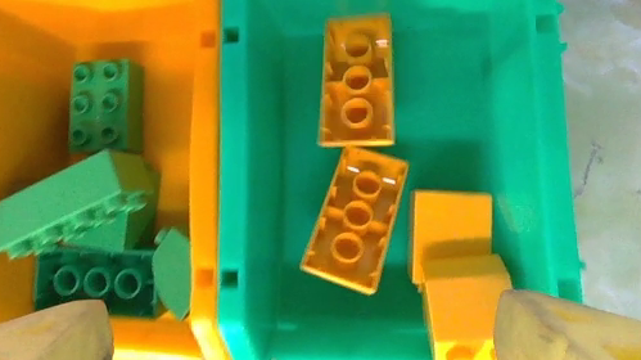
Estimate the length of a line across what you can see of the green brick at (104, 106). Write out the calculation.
True span ≈ 3.6 cm
Opposite edges: (70, 106), (141, 106)
Span in pixels = 141 - 70 = 71 px
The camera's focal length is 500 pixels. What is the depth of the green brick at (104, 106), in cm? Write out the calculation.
Depth = focal length * true span / span in pixels = 500 * 3.6 / 71 = 25.4 cm
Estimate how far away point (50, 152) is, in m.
0.260
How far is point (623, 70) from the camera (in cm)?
23.9
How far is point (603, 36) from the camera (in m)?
0.242
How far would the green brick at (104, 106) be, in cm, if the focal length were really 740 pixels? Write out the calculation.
Depth = focal length * true span / span in pixels = 740 * 3.6 / 71 = 37.5 cm
